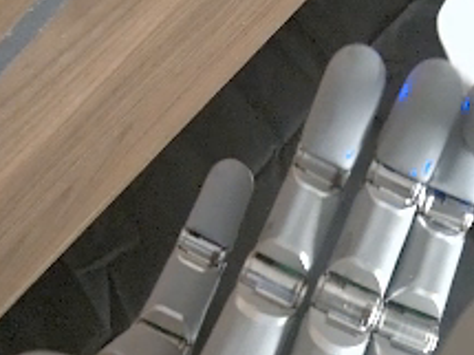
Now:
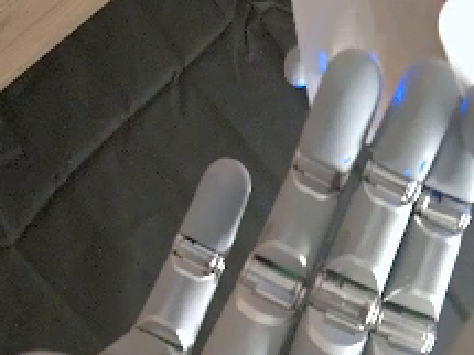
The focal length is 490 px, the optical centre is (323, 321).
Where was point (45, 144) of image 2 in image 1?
[161, 231]
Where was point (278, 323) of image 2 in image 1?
moved
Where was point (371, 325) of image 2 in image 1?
moved
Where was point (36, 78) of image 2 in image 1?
[153, 173]
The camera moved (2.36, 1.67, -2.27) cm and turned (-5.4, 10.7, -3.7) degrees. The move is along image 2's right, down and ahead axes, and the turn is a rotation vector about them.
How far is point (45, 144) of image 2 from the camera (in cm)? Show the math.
In image 1: (161, 231)
Lens distortion: small, but non-square pixels can throw off triangulation
Depth ≈ 57.4 cm
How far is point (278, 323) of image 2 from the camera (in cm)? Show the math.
In image 1: it moved, so can't triangulate
Depth ≈ 11.5 cm
